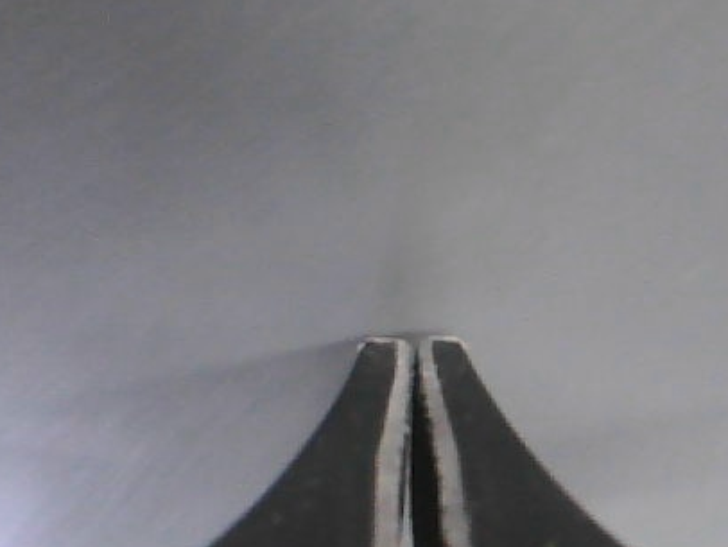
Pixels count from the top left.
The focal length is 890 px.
Prompt: Does the gap between the lens and the door at (381,51) exceed 60 millimetres?
Response: Yep.

Prompt: is the camera less than 50 millimetres away from the point at (359,207)
Response: Nope.

Prompt: For this image, determine the depth of the point at (280,31). (in mm)
Response: 89 millimetres.

